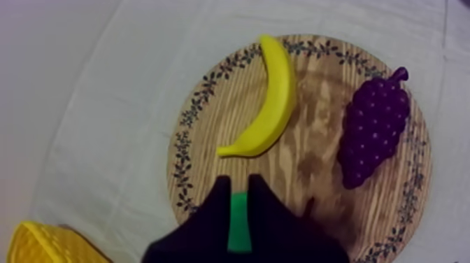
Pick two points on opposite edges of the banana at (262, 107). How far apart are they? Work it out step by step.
Physical size ≈ 13.6 cm
Opposite edges: (244, 156), (285, 50)
Size in the image = √((285 - 244)² + (156 - 50)²) = 114 px
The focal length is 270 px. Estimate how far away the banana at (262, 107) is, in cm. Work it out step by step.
Distance from the camera = focal length × physical size / size in the image = 270 × 13.6 / 114 = 32.2 cm
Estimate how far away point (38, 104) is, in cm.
38.9
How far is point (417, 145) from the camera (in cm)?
26.4
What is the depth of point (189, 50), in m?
0.39
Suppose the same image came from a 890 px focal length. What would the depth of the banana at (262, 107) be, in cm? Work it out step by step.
Distance from the camera = focal length × physical size / size in the image = 890 × 13.6 / 114 = 106.2 cm
